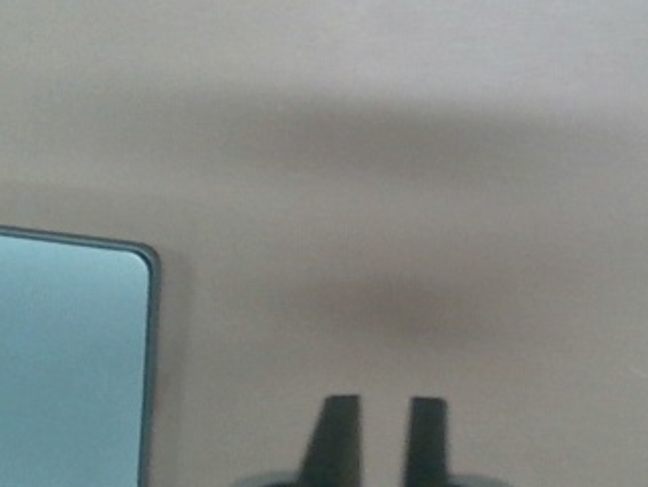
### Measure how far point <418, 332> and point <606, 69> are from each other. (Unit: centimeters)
14.7 centimeters

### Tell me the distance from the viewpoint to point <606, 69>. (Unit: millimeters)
324 millimeters

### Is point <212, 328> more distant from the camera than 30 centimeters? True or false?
true

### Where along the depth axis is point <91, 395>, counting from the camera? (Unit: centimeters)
38.4 centimeters

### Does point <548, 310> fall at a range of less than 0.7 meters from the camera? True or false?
true

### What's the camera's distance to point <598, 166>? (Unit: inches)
13.2 inches

